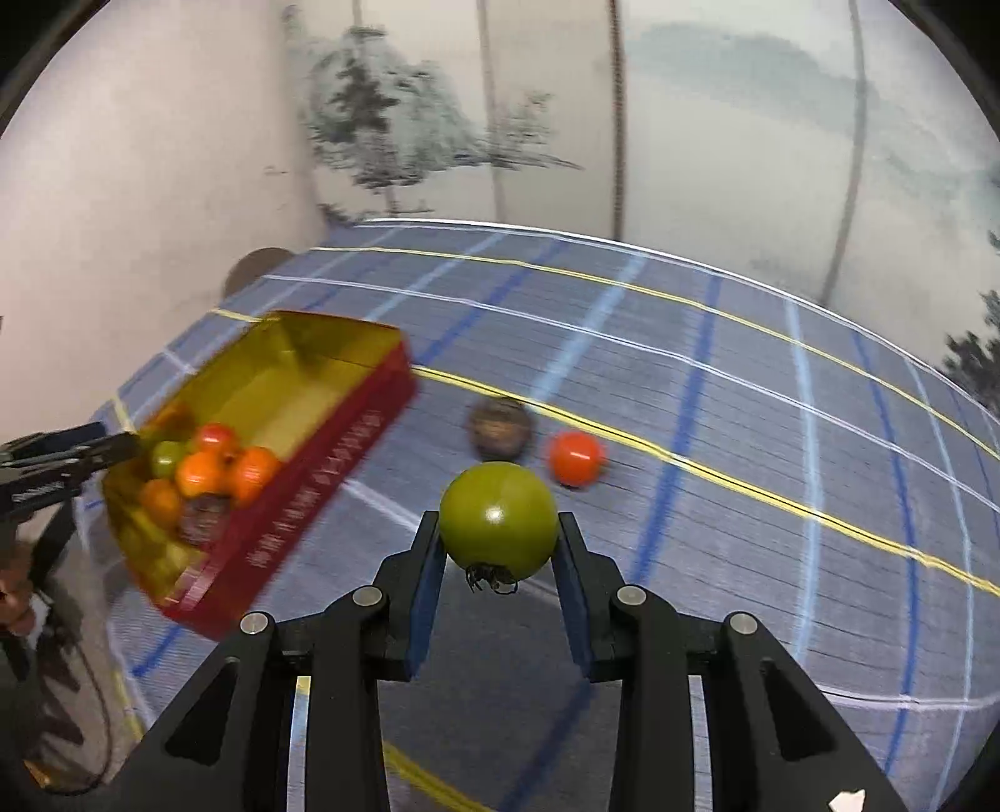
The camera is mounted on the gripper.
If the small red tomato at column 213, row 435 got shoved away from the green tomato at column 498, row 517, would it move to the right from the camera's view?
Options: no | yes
no
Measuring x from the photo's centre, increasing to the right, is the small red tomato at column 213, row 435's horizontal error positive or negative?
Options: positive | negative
negative
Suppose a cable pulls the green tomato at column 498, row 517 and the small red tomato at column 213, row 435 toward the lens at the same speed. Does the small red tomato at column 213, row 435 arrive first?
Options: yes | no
no
